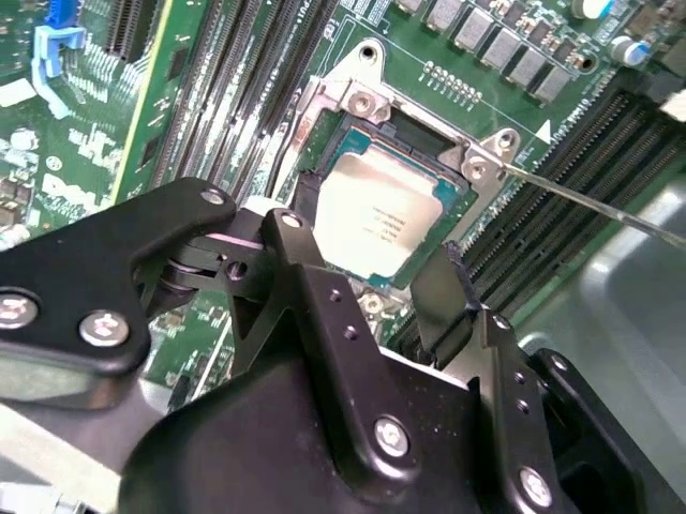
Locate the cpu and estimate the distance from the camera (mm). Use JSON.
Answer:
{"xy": [385, 209], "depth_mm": 153}

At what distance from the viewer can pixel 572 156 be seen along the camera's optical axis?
0.485 feet

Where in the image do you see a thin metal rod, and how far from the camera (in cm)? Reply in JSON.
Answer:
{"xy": [600, 207], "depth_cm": 10.7}

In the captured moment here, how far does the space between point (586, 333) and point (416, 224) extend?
80 mm

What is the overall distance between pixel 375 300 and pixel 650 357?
0.321 ft

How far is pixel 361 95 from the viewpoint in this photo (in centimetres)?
13.4

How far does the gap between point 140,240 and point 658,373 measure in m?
0.16

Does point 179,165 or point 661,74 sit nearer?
point 661,74

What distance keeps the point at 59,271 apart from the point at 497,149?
0.440 ft

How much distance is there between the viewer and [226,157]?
0.15 metres

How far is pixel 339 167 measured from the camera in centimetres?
14.5

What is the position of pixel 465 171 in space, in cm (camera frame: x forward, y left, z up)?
(14.8, -4.3, 2.9)

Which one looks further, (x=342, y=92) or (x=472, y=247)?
(x=472, y=247)

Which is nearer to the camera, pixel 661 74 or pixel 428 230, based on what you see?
pixel 661 74

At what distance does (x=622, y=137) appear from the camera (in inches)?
5.62

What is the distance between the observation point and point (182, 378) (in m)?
0.21

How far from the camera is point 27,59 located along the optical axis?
0.12 m

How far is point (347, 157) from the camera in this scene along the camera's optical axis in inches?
5.65

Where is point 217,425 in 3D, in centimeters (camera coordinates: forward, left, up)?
(5.8, 1.7, -2.4)
